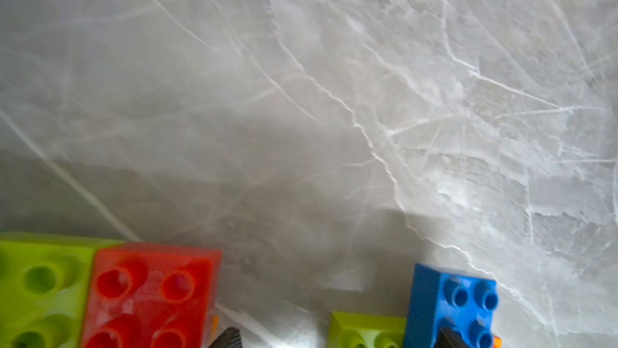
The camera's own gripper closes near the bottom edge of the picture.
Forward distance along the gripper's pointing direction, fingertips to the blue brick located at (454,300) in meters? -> About 0.011m along the axis.
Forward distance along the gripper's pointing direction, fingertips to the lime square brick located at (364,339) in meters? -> About 0.013m along the axis.
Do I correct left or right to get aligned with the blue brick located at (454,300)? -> Should be right.
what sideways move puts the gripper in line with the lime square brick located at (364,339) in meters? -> From here, 0.013m to the right.
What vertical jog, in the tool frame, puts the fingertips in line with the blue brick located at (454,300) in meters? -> Looks like 0.009m up.
